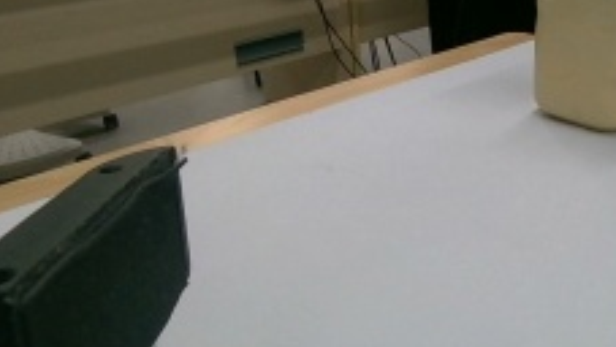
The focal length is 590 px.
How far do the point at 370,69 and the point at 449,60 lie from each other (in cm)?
134.2

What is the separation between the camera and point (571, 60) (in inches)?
15.57

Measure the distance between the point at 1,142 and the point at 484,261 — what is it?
1.892 meters

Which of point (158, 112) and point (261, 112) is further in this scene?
point (158, 112)

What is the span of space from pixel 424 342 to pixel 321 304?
0.176 feet

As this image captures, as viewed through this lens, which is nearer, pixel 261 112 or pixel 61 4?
pixel 261 112

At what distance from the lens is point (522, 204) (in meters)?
0.332

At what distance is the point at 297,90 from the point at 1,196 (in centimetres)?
163.9

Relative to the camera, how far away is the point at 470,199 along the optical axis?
344 mm

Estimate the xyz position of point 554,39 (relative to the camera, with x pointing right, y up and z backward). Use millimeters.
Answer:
(178, 97, -399)

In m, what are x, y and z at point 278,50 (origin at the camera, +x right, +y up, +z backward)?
(-0.077, 0.345, -1.655)

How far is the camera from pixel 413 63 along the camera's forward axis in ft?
2.151

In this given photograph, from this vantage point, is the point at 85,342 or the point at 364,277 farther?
the point at 364,277

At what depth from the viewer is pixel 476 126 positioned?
44.0cm

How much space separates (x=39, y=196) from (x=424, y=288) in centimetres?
30.4

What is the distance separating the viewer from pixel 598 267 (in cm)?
27.2

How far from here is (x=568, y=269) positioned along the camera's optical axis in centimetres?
27.4

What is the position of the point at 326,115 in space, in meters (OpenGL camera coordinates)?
(0.017, 0.049, -0.492)

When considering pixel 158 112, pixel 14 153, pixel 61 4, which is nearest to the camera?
pixel 61 4

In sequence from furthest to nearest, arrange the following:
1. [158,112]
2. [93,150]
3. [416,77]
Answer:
[158,112] → [93,150] → [416,77]

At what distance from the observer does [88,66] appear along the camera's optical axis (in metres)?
1.425

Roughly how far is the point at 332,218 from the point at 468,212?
3.08 inches

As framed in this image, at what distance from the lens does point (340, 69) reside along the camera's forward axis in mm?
1796
